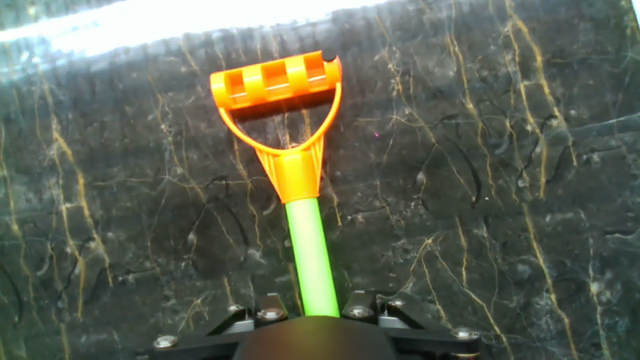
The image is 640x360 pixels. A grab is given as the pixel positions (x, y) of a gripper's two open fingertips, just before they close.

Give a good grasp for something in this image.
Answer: [[214, 131], [357, 97]]

